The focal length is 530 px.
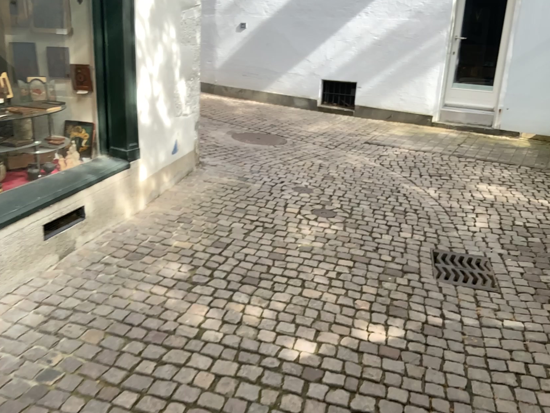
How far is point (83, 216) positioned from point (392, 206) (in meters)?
2.67

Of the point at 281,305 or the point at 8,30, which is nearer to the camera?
the point at 281,305

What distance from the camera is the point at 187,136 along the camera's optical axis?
196 inches

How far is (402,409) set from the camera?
2135mm

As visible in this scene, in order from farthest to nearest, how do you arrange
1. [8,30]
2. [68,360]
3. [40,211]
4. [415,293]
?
[8,30], [415,293], [40,211], [68,360]

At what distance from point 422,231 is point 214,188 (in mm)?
1796

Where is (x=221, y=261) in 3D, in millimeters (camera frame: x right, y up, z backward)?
(-335, -342, -3344)

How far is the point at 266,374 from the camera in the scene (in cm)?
227

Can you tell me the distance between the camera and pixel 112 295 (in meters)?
2.78

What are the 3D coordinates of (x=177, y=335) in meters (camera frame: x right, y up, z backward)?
(-0.46, -0.60, -2.49)

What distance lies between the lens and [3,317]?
2.47 metres

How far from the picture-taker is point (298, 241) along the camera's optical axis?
3773mm

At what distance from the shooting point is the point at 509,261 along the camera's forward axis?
375cm

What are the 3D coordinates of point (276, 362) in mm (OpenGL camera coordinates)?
(6, -688, -2358)

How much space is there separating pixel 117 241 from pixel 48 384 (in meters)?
1.47

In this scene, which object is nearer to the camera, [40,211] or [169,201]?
[40,211]

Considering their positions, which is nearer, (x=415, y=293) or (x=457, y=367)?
(x=457, y=367)

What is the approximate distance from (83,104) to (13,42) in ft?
2.07

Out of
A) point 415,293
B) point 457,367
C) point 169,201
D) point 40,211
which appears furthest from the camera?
point 169,201

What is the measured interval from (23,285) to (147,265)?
26.9 inches

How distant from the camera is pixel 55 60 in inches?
142

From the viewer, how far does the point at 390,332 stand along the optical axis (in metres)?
2.71

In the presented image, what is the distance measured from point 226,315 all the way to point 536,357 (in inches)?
59.6
